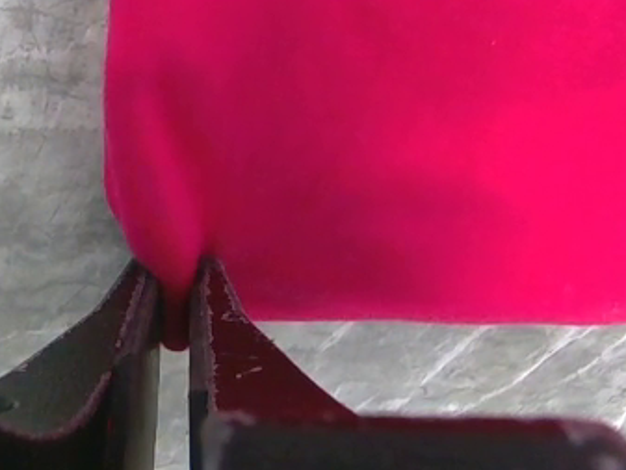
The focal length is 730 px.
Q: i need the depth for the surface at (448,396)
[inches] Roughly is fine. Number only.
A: 8
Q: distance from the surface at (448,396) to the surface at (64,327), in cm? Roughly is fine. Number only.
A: 11
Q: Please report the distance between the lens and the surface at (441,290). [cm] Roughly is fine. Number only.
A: 17
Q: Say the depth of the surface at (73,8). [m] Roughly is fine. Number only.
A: 0.11
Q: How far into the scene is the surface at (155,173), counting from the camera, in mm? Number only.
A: 129
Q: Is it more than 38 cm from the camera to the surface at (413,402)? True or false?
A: false
